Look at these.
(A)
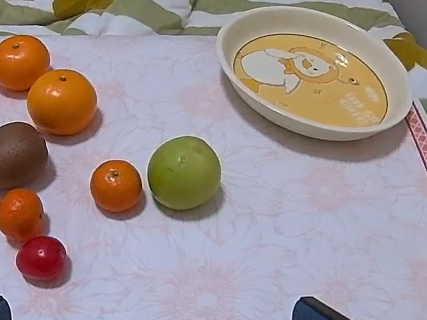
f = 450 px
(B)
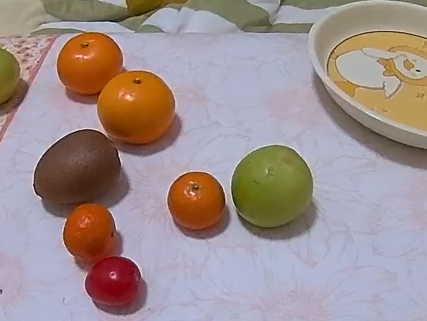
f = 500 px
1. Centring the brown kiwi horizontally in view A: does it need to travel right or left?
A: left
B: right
B
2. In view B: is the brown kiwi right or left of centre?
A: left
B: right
A
